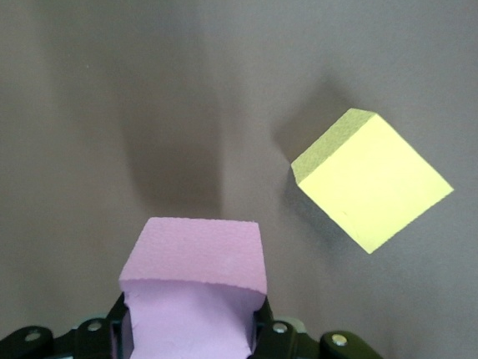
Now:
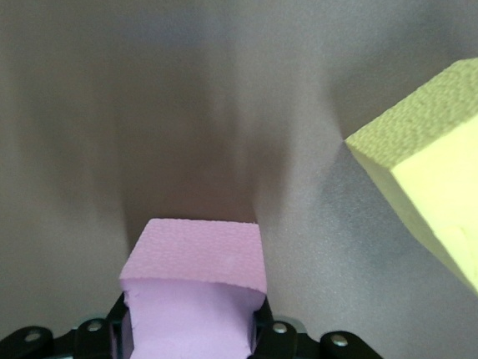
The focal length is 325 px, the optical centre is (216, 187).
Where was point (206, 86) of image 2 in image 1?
[196, 139]
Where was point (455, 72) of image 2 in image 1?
[346, 116]
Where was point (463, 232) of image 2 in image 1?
[345, 215]
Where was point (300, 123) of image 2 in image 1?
[260, 156]
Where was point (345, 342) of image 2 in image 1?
on the gripper
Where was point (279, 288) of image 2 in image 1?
[264, 267]
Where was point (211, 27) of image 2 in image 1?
[195, 103]
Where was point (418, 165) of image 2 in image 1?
[311, 181]
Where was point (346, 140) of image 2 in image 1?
[291, 164]
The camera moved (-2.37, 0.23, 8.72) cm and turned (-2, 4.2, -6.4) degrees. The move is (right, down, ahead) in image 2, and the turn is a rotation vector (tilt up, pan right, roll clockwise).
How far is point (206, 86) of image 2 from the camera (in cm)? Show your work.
Match in image 1: (196, 139)
Lens distortion: small
Corrected for the turn = (196, 139) rotated by (2, -4.2, 6.4) degrees = (178, 124)
Disparity in y = 124 − 86 = 38 px
Pixels from centre = 124 − 187 = -63 px
Depth = (focal length × move down − pixels from centre × move ahead) / disparity = (325 × 0.23 − (-63) × 8.72) / 38 = (74.75 − (-549.36)) / 38 = 624.11 / 38 = 16.4 cm
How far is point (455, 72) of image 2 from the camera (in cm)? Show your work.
Match in image 1: (346, 116)
Lens distortion: small
Corrected for the turn = (346, 116) rotated by (2, -4.2, 6.4) degrees = (327, 120)
Disparity in x = 327 − 455 = -128 px
Pixels from centre = 327 − 216 = 111 px
Depth = (focal length × move right − pixels from centre × move ahead) / disparity = (325 × (-2.37) − 111 × 8.72) / (-128) = (-770.25 − 967.92) / (-128) = -1738.17 / (-128) = 13.6 cm
